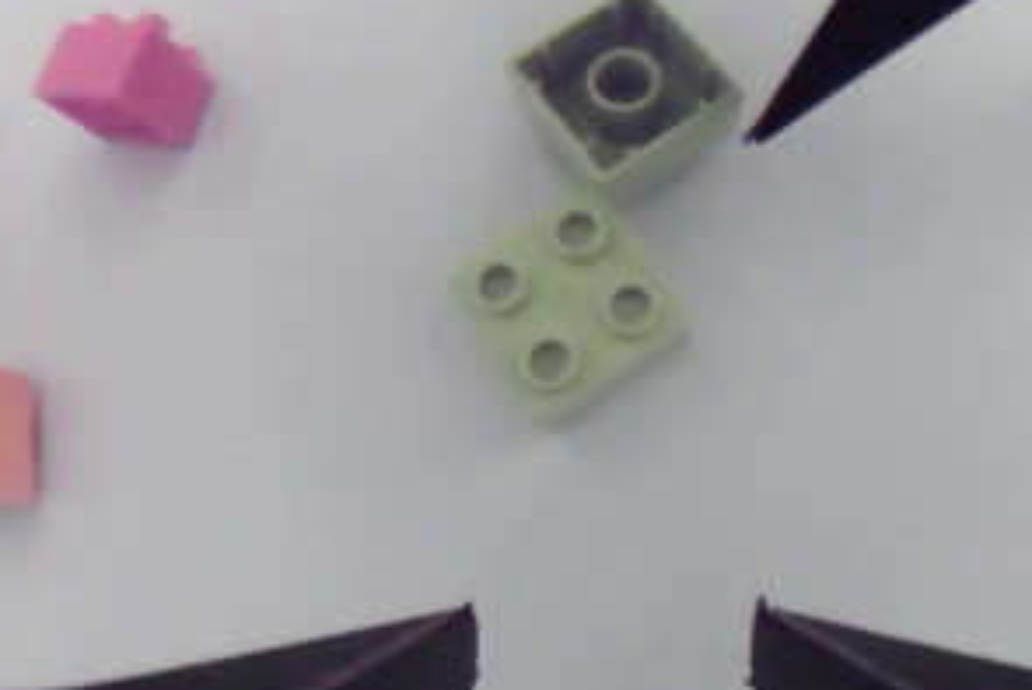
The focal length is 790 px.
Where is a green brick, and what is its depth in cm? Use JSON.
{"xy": [561, 295], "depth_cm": 13.3}
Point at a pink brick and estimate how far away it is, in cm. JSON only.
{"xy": [127, 78], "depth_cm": 13.4}
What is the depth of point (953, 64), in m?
0.153
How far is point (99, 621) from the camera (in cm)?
15.4
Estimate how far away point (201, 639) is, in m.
0.152
